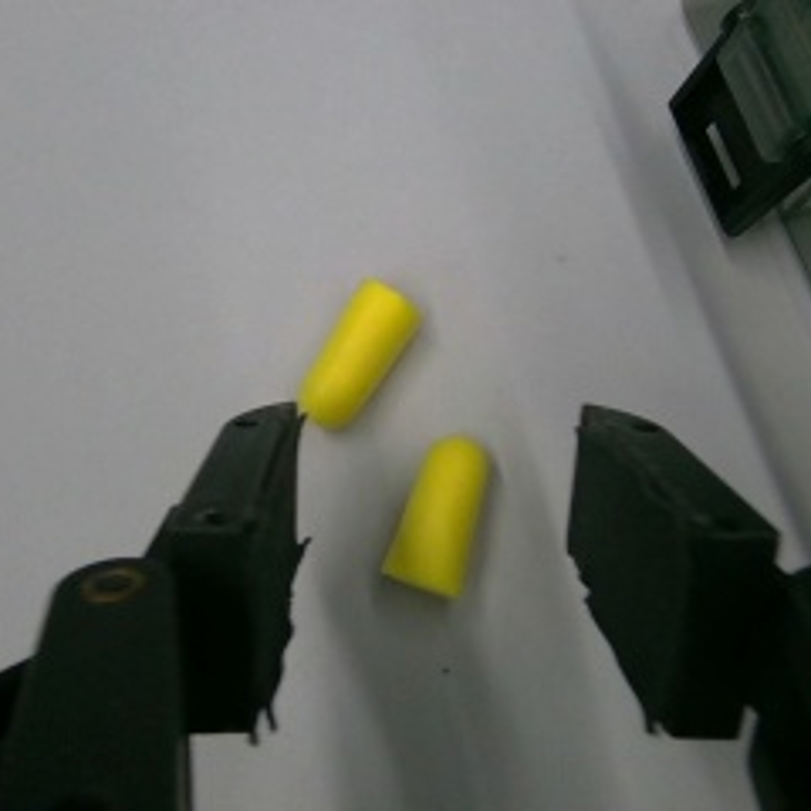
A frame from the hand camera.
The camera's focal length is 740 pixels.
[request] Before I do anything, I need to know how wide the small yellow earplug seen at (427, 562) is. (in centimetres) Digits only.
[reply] 1.0
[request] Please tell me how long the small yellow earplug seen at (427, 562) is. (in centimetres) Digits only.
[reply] 2.3
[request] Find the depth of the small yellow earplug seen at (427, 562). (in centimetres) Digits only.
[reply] 10.9
